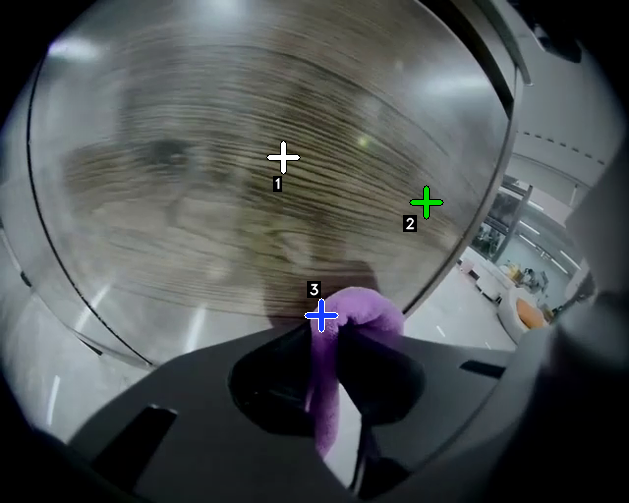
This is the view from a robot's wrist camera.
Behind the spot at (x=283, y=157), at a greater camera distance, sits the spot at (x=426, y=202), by 2.1 centimetres.
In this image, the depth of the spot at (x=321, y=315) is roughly 7.1 centimetres.
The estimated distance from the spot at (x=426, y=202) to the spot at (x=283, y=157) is 6.8 centimetres.
